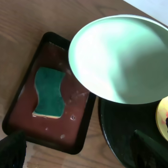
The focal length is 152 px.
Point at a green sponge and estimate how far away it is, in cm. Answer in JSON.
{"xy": [48, 91], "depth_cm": 36.7}
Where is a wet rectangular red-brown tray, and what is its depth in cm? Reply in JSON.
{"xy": [17, 109], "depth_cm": 35.2}
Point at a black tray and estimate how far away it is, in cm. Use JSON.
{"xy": [124, 126], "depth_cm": 46.2}
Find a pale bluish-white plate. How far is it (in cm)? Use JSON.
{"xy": [129, 55], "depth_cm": 24.5}
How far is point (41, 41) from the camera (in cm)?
41.8
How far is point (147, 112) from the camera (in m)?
0.513
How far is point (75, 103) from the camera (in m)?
0.416
